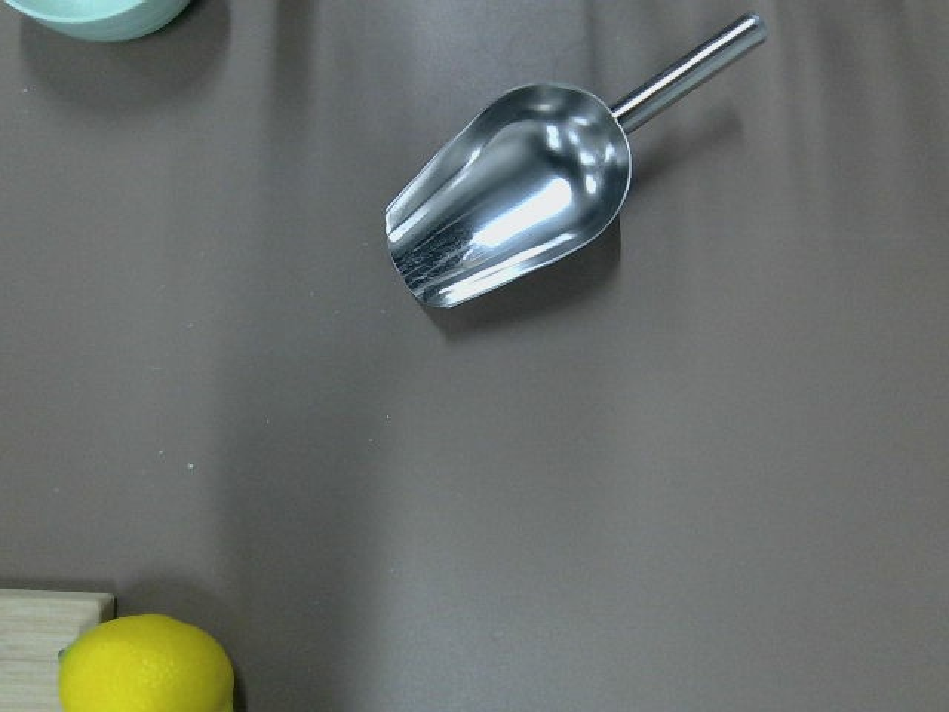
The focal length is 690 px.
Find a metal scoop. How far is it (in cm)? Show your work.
Location: (531, 178)
Endpoints: (533, 84), (622, 203)
Apparent span = √((622 − 533)² + (203 − 84)²) = 149 px
Actual span ≈ 8.2 cm
Distance = focal length × actual span / apparent span = 690 × 8.2 / 149 = 38.0 cm
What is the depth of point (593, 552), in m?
0.39
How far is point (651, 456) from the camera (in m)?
0.39
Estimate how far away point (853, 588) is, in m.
0.38
